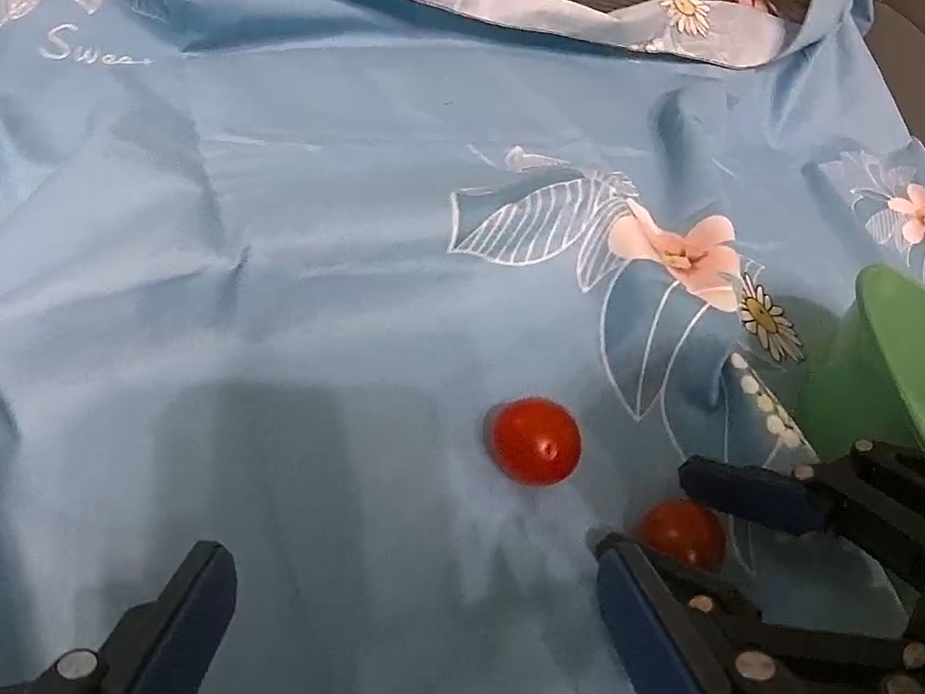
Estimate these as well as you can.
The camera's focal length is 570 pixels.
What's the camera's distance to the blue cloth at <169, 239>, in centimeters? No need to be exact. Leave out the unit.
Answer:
17
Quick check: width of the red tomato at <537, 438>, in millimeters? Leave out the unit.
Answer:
29
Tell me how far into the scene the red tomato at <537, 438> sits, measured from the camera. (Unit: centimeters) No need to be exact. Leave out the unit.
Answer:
17
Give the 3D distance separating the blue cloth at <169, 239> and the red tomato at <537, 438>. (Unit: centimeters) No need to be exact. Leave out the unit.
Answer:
14
